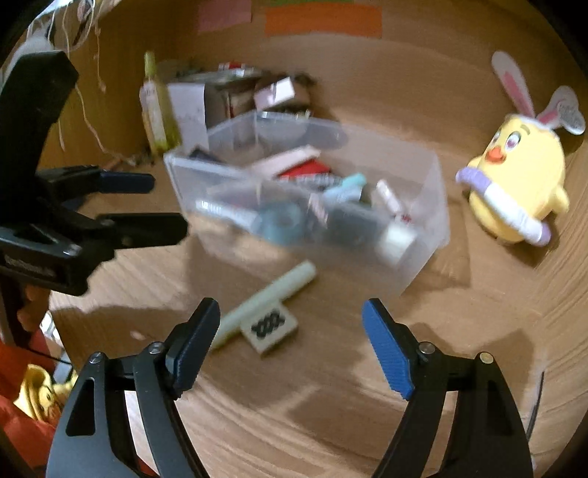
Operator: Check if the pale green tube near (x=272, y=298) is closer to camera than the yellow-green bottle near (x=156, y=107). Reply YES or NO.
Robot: YES.
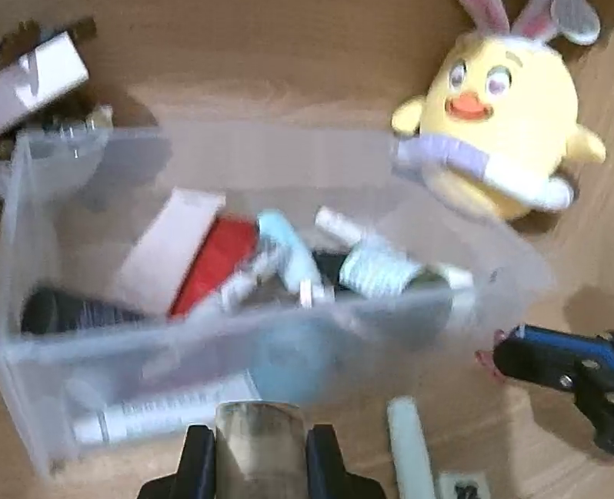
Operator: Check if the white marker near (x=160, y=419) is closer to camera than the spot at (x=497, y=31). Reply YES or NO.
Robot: YES.
